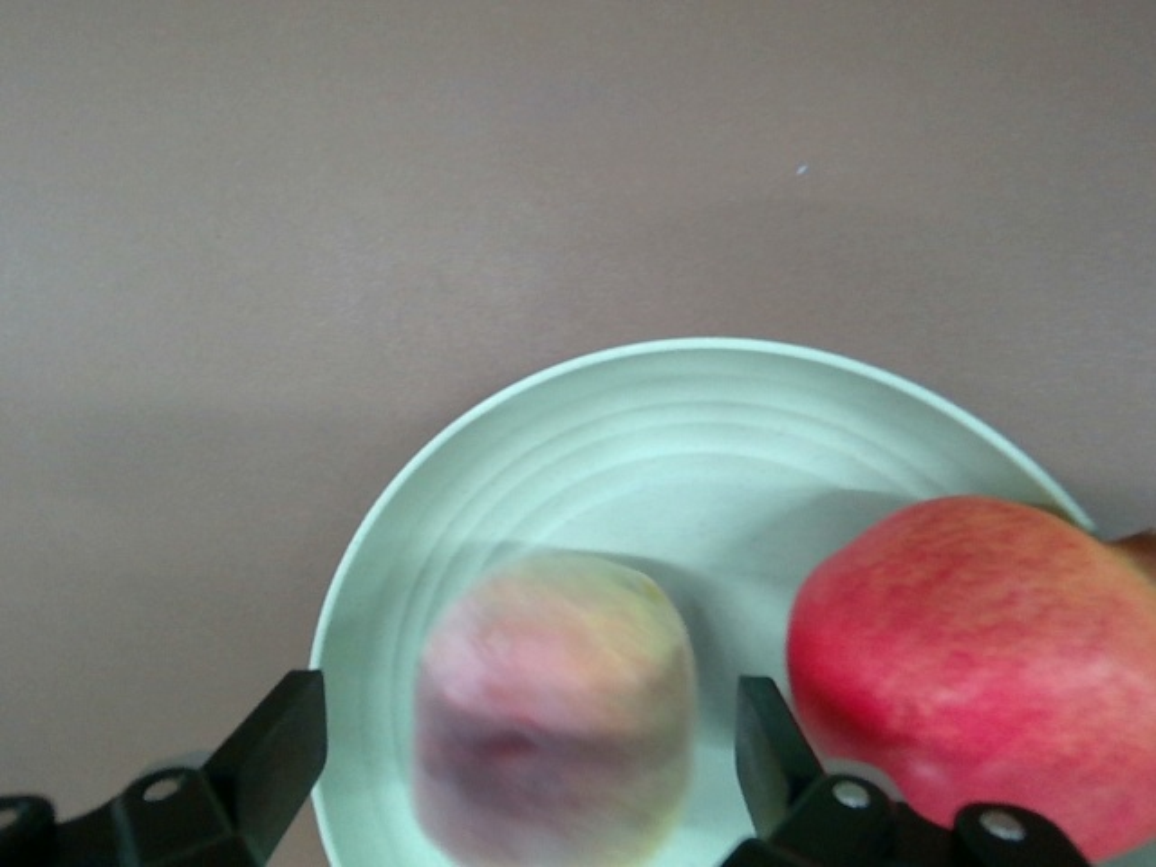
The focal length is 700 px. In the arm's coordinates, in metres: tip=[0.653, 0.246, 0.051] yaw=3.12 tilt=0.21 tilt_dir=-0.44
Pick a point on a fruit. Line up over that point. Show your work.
Fruit: pixel (555, 721)
Spot straight below the gripper: (536, 690)
Error right in the picture ≈ 0.006 m
Error up in the picture ≈ -0.003 m
Picture right, in the arm's axes = (cos(yaw), sin(yaw)) = (cos(3.12), sin(3.12)) = (-1.000, 0.022)
Picture up, in the arm's axes = (-sin(yaw), cos(yaw)) = (-0.022, -1.000)
Move = error right × picture right + error up × picture up = 0.006 × (-1.000, 0.022) + (-0.003) × (-0.022, -1.000) = (-0.006, 0.003) m
New position = tip + move = (0.653, 0.246) + (-0.006, 0.003) = (0.647, 0.249) m
Distance to move = √((-0.006)² + 0.003²) = 0.007 m
Lined up to begin with (within 0.02 m)? 0.007 < 0.02, so yes
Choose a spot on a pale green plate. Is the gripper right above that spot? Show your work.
Pale green plate: pixel (708, 461)
Spot straight below the gripper: (536, 690)
Error right in the picture ≈ 0.040 m
Error up in the picture ≈ 0.051 m
Picture right, in the arm's axes = (cos(yaw), sin(yaw)) = (cos(3.12), sin(3.12)) = (-1.000, 0.022)
Picture up, in the arm's axes = (-sin(yaw), cos(yaw)) = (-0.022, -1.000)
Move = error right × picture right + error up × picture up = 0.040 × (-1.000, 0.022) + 0.051 × (-0.022, -1.000) = (-0.041, -0.050) m
New position = tip + move = (0.653, 0.246) + (-0.041, -0.050) = (0.612, 0.196) m
Distance to move = √((-0.041)² + (-0.050)²) = 0.065 m
Lined up (within 0.02 m)? 0.065 ≥ 0.02, so no
